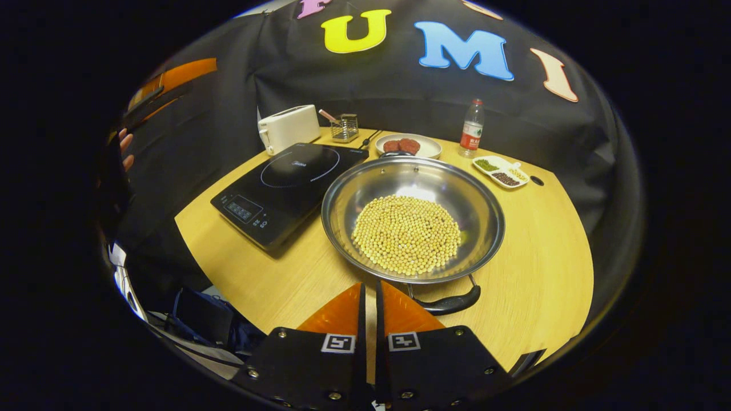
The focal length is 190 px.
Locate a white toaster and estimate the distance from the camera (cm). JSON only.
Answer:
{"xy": [287, 128], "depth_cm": 49.7}

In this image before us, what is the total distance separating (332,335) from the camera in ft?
0.220

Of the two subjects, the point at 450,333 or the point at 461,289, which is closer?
the point at 450,333

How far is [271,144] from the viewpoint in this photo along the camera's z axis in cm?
50.2

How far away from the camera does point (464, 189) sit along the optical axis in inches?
11.26

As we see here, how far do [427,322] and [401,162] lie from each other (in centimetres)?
30.2

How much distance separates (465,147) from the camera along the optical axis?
48.6cm

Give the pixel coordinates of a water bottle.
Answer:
(471, 128)

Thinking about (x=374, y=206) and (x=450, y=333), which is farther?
(x=374, y=206)

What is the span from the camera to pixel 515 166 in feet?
1.361

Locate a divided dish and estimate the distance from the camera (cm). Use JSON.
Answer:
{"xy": [501, 170], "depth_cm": 41.1}

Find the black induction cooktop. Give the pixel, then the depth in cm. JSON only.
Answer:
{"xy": [284, 191], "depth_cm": 31.3}

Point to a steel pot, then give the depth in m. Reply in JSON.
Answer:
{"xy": [412, 220], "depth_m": 0.293}

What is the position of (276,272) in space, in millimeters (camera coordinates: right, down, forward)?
(-137, 107, 239)

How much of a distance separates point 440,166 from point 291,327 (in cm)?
37.6

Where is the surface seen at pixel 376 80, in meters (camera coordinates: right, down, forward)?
(0.040, -0.574, 0.543)

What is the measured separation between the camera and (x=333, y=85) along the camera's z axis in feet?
2.003

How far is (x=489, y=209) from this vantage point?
235 mm

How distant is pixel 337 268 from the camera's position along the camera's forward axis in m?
0.247

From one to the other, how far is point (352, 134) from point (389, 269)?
56.7 cm

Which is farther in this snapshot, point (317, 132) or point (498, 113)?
point (317, 132)

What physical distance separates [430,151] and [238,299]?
0.639 metres

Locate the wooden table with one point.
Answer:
(537, 274)
